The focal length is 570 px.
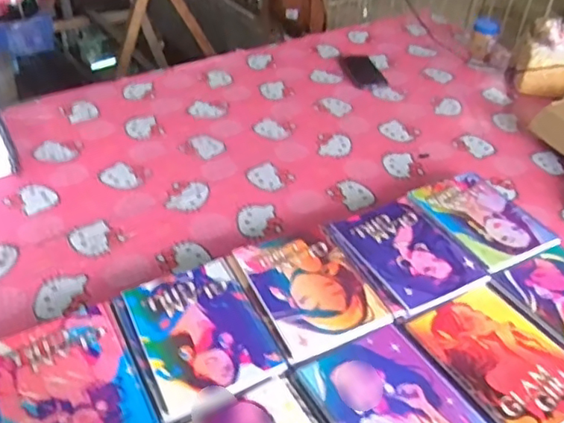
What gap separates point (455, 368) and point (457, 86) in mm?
883

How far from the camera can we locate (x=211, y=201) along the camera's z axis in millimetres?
1001

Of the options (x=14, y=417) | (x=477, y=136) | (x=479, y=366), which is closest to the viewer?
(x=14, y=417)

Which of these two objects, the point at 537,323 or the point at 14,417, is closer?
the point at 14,417

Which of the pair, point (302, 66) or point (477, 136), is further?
point (302, 66)

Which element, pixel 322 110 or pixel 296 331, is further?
pixel 322 110

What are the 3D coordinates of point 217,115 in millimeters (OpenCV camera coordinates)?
(-139, -209, 1234)

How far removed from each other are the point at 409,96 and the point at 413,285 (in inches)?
25.84

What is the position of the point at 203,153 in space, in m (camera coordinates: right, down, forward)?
(-0.153, -0.114, 1.112)

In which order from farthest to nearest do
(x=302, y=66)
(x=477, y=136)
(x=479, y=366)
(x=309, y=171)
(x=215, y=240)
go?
1. (x=302, y=66)
2. (x=477, y=136)
3. (x=309, y=171)
4. (x=215, y=240)
5. (x=479, y=366)

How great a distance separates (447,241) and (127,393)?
512 millimetres

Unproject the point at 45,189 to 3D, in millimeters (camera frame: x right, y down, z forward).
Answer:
(-415, -38, 1008)

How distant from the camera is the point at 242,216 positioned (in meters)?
0.971

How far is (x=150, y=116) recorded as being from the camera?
3.976 ft

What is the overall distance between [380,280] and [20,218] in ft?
1.947

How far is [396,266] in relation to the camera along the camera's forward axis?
83.8cm

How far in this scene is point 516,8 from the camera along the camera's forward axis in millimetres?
1608

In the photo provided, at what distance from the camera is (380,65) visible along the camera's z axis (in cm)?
145.5

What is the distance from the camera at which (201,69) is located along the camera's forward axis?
1436 millimetres

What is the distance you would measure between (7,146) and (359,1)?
5.053 ft

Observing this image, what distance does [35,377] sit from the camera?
2.202 feet

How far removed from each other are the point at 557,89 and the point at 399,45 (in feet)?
1.474

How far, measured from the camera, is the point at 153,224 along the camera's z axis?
0.946 m
